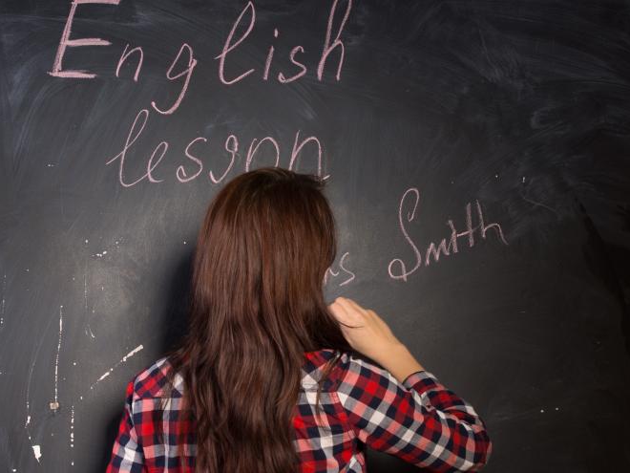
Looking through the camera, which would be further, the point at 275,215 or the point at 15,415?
the point at 15,415

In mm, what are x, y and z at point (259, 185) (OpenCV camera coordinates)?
(-82, -74, 1025)

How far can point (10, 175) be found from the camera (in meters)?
1.45

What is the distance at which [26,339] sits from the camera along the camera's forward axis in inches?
56.7

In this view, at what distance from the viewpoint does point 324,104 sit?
1.56 m

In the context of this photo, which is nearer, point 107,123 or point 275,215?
point 275,215

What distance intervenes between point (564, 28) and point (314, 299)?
3.32 ft

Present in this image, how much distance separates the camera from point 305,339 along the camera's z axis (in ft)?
3.32

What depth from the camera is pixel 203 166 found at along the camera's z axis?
1520 mm

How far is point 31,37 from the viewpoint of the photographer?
1462mm

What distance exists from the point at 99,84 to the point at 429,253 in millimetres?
808

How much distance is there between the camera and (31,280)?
1.45 m

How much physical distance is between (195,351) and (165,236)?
1.72 feet

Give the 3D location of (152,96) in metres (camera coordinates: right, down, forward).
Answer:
(-0.35, -0.30, 1.50)

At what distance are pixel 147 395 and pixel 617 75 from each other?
1273 millimetres

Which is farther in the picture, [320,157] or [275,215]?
[320,157]

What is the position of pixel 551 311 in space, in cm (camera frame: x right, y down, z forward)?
(53, 17, 162)

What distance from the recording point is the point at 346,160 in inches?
61.6

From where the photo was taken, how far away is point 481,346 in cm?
159

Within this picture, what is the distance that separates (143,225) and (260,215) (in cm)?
57

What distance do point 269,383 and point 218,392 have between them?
0.27 ft
